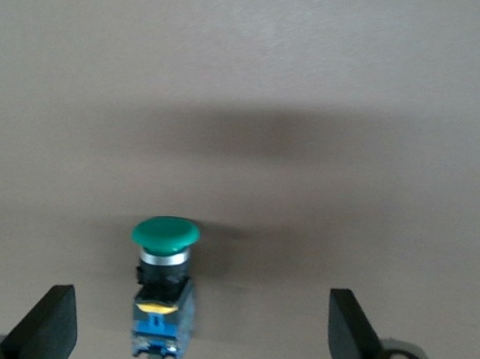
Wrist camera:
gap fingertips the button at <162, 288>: 9.0 centimetres
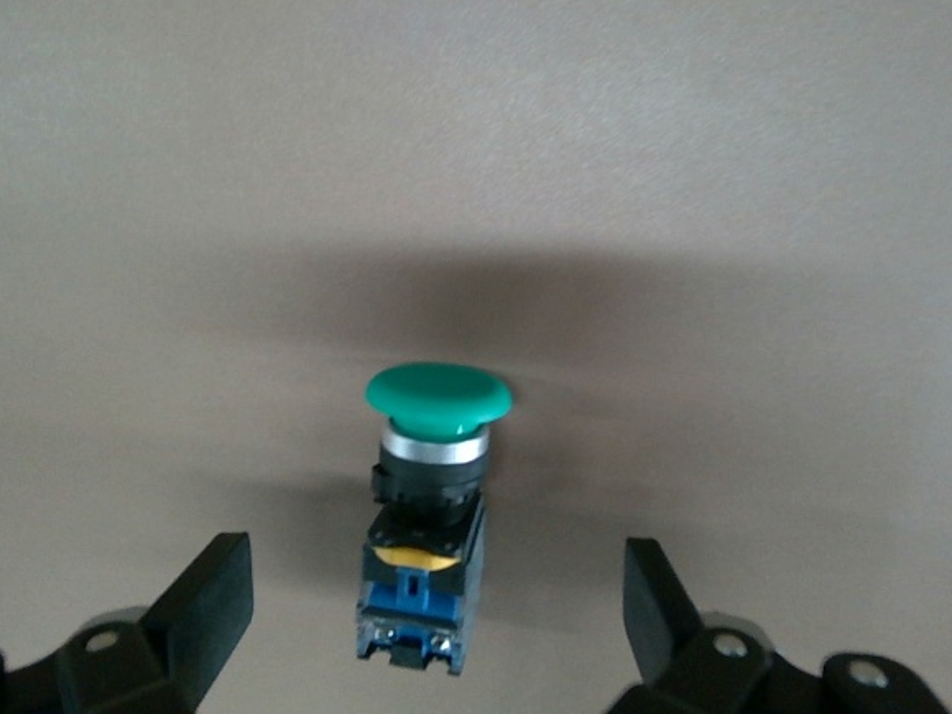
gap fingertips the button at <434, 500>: 1.4 centimetres
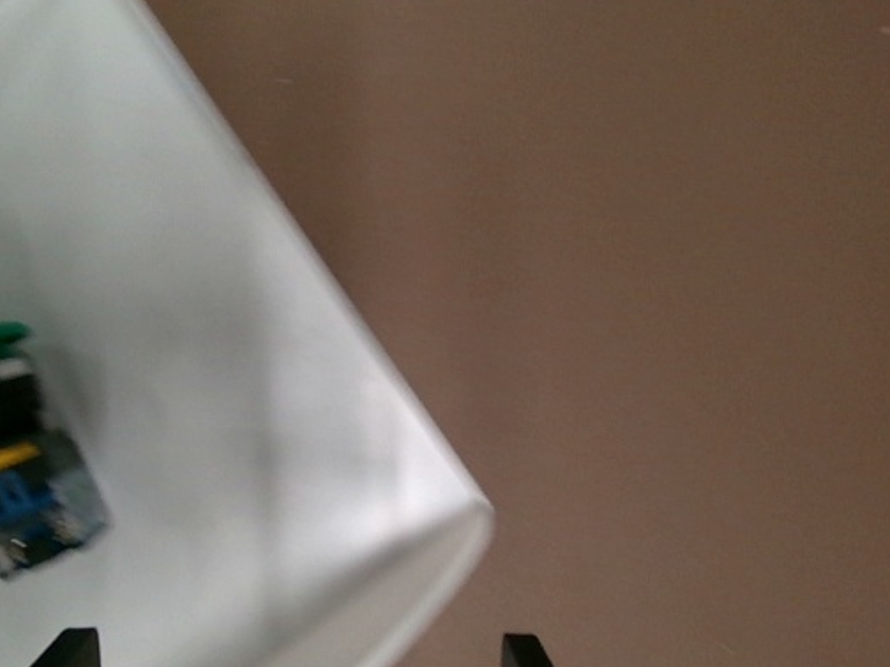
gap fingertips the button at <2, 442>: 12.5 centimetres
